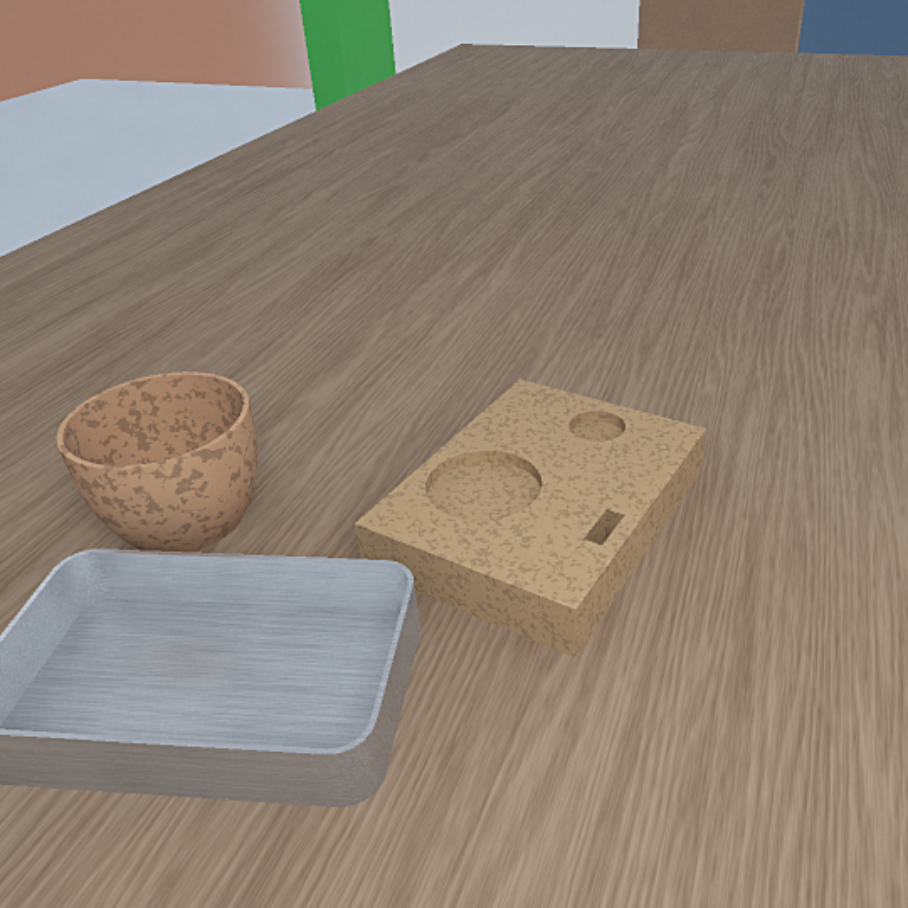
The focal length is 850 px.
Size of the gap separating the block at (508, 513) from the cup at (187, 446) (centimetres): 4.7
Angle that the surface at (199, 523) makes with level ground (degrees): 73
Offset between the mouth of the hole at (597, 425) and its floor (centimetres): 0.5
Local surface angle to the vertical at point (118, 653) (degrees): 90
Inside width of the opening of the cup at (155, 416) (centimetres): 6.0
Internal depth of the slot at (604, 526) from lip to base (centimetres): 1.2
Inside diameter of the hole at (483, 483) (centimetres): 4.2
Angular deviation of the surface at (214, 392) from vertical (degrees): 1
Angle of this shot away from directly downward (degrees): 56
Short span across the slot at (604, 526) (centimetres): 0.7
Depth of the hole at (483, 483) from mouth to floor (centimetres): 0.5
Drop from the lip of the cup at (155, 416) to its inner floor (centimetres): 4.3
